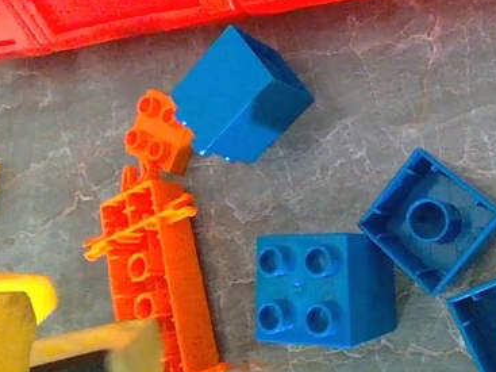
left or right of the gripper, the blue block at column 427, row 219?
(1) right
(2) left
(1)
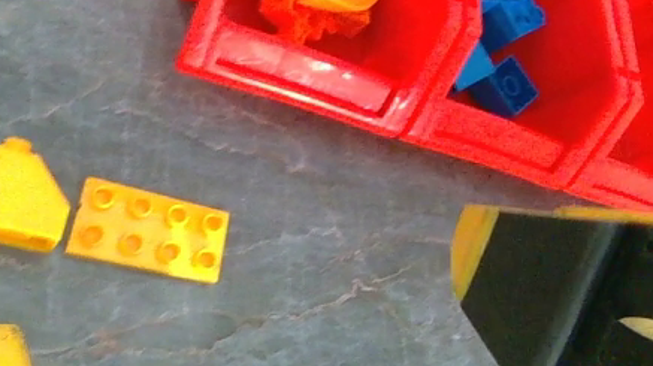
left or right of the gripper, the yellow brick at column 138, row 229?
(1) left
(2) right
(1)
